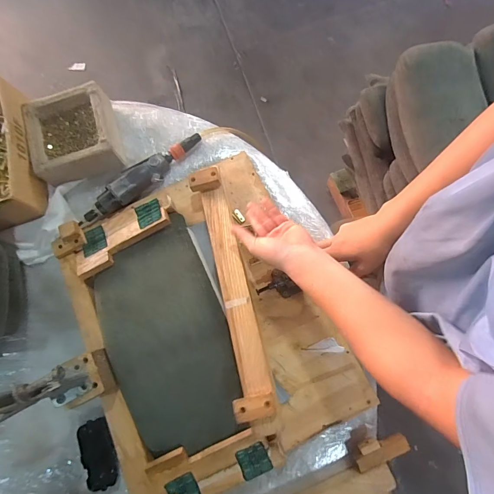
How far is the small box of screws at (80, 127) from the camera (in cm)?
70.4
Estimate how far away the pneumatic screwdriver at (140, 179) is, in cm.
69.6
